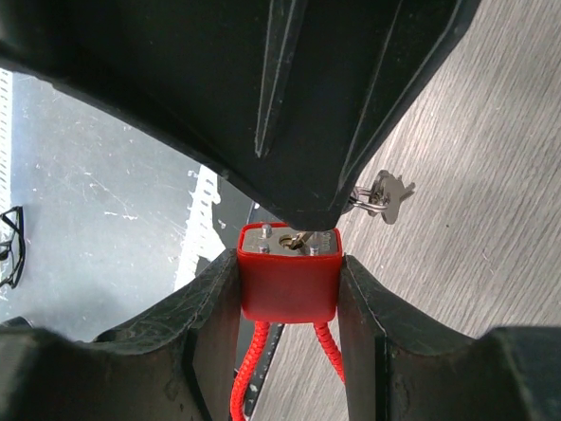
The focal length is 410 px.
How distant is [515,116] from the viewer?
0.24m

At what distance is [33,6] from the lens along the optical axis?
0.182 feet

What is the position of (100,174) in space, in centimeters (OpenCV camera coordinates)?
(-20.2, -4.0, 47.1)

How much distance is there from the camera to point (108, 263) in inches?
19.65

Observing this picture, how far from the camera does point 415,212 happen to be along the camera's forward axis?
0.28m

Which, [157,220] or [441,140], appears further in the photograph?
[157,220]

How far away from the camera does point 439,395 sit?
0.05 metres

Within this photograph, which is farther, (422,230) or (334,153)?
(422,230)

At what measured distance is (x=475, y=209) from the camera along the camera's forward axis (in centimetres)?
26.1

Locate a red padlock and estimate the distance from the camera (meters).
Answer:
(289,286), 0.133 meters

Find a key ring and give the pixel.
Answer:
(366,207)

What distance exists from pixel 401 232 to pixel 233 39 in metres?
0.25

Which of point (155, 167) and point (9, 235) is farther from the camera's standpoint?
point (9, 235)

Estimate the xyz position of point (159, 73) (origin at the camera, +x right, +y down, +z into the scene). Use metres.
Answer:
(-0.021, -0.024, 0.073)

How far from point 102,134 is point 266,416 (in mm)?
344

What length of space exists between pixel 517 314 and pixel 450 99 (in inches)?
5.77

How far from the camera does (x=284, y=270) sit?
0.13 m

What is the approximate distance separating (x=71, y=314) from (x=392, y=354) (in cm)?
60.8

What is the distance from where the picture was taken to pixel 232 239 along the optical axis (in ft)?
1.25
